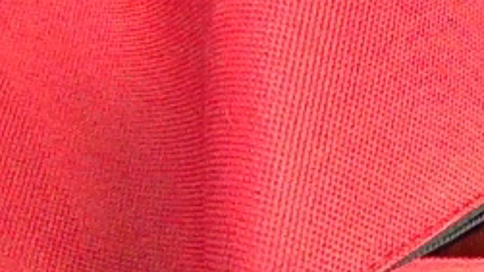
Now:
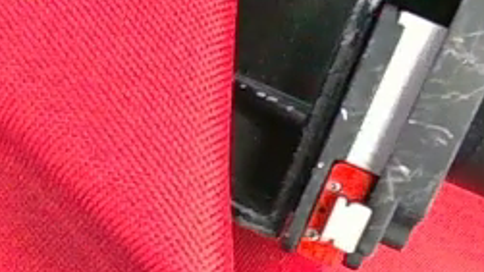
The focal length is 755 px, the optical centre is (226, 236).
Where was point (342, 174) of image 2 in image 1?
moved
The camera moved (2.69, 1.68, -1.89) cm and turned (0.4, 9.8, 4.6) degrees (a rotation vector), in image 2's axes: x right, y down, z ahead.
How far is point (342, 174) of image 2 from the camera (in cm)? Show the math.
Same point in image 1: it moved, so can't triangulate
Estimated depth: about 13.9 cm
